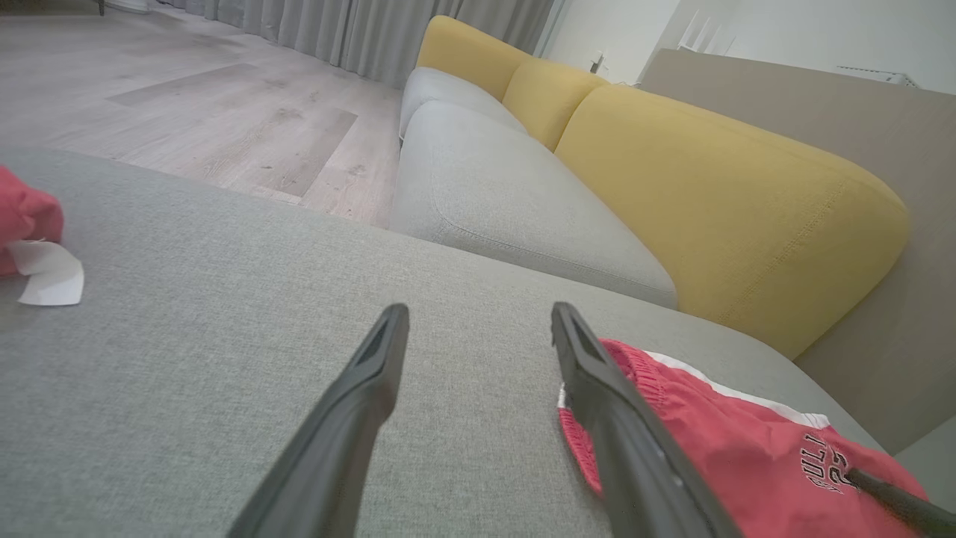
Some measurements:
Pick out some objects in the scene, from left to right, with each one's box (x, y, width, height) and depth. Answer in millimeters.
1. gray sofa: [0, 149, 878, 387]; 210 mm
2. yellow cushion: [417, 16, 115, 85]; 2403 mm
3. yellow cushion: [502, 58, 105, 94]; 1845 mm
4. yellow cushion: [555, 85, 353, 274]; 654 mm

